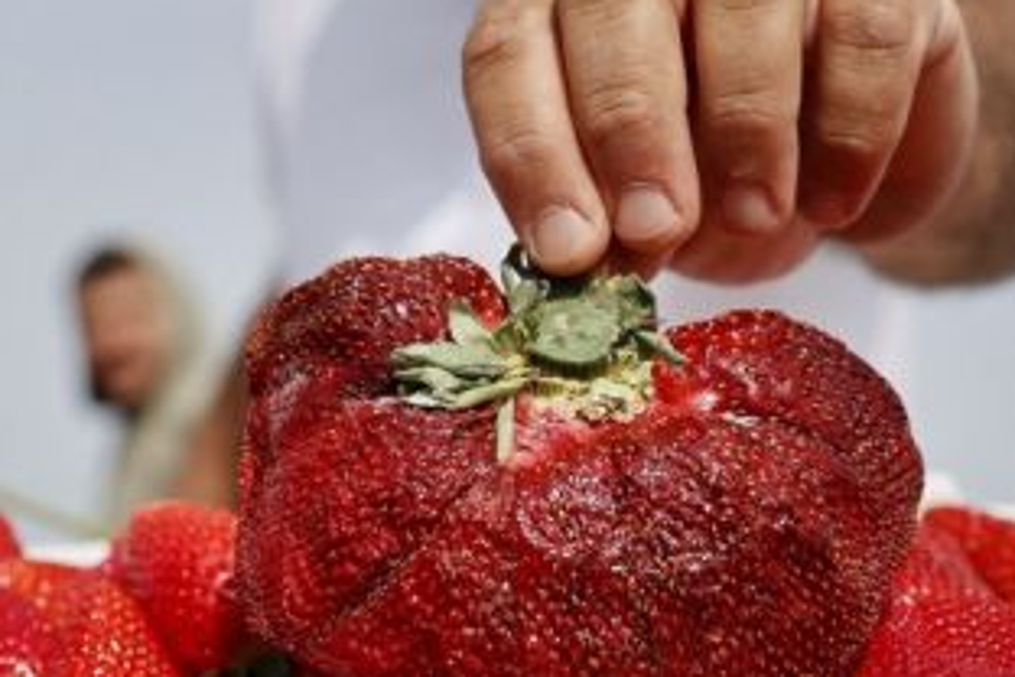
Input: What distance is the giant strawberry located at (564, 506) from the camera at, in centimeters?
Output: Approximately 50 centimeters.
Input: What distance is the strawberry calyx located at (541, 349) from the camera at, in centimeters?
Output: Approximately 52 centimeters.
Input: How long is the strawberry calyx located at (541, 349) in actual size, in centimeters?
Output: Probably 5 centimeters.
